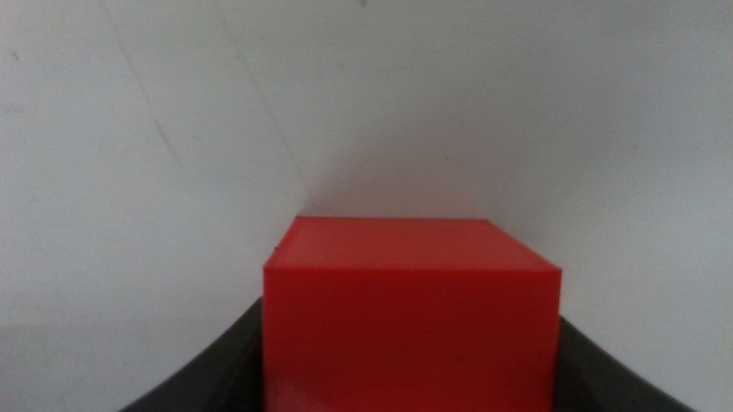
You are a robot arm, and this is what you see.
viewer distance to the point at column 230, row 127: 12.9 cm.
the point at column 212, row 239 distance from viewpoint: 13.4 cm.
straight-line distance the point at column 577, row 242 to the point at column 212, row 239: 9.8 cm.
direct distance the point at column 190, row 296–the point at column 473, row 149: 8.4 cm.
